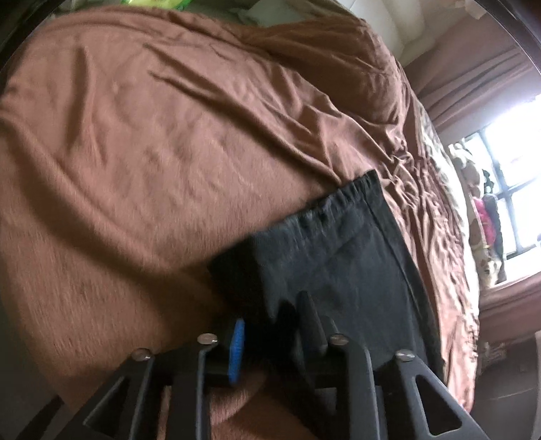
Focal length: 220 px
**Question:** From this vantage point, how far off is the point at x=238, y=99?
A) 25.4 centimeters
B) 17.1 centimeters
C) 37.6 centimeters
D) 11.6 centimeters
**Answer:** B

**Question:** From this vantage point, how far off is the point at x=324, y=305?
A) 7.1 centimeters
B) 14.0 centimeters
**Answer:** B

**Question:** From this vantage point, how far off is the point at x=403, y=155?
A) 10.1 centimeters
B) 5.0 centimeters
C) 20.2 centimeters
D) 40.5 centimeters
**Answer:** D

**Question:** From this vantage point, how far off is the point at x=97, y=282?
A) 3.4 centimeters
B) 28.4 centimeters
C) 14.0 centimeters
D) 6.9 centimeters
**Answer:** D

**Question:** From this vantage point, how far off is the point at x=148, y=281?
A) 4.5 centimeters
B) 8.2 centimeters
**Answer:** B

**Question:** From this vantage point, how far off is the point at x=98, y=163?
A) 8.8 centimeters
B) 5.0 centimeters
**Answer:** A

